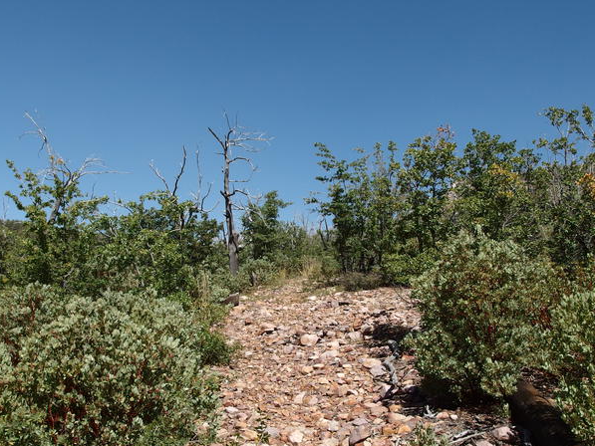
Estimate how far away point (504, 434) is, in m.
4.582
